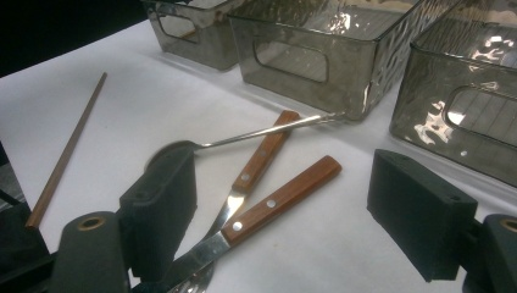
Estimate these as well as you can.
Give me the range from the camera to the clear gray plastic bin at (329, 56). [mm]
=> 210mm
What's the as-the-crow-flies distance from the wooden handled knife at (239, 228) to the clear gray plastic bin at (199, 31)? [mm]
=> 247mm
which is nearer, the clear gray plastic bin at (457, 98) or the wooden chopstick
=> the clear gray plastic bin
